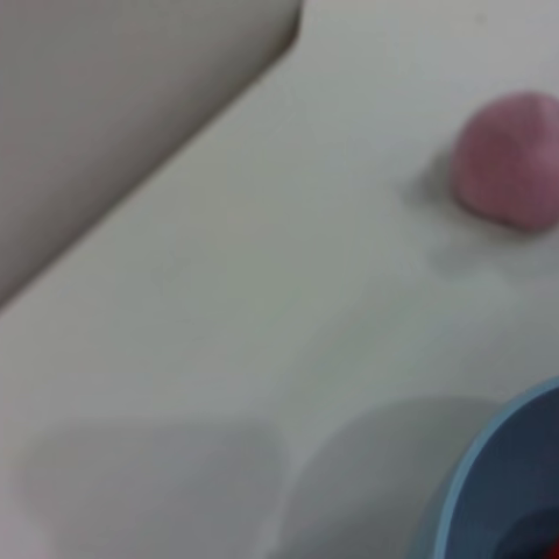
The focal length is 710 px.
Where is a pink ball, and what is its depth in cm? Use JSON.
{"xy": [524, 158], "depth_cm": 31.6}
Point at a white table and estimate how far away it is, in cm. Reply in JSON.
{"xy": [239, 351], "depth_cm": 31.9}
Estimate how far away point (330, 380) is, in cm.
30.8
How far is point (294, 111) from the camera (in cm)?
40.0
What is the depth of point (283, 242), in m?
0.351
